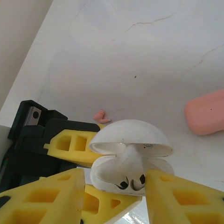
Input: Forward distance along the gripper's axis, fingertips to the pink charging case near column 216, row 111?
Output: 10.7 centimetres
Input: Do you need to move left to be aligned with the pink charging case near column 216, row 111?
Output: no
